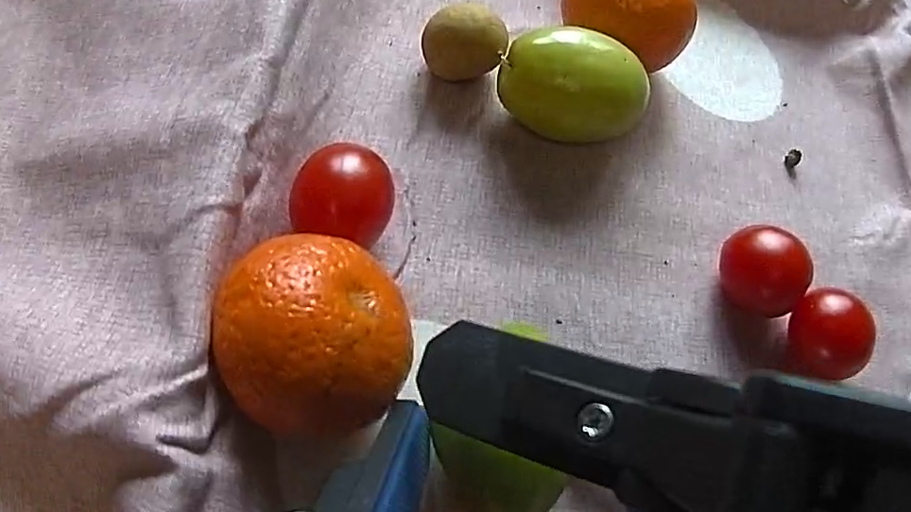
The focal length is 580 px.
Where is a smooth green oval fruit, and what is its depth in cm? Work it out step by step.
Position in the image: (578, 87)
Edges: (573, 26), (573, 142)
Size in the image = 142 - 26 = 116 px
Actual size ~ 3.3 cm
Distance from the camera = focal length * actual size / size in the image = 580 * 3.3 / 116 = 16.5 cm
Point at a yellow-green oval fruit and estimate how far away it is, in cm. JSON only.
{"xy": [505, 491], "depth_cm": 10.8}
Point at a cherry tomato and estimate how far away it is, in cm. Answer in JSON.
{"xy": [342, 189], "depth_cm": 12.5}
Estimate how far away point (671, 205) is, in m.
0.181
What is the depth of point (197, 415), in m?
0.093
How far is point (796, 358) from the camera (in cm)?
16.5
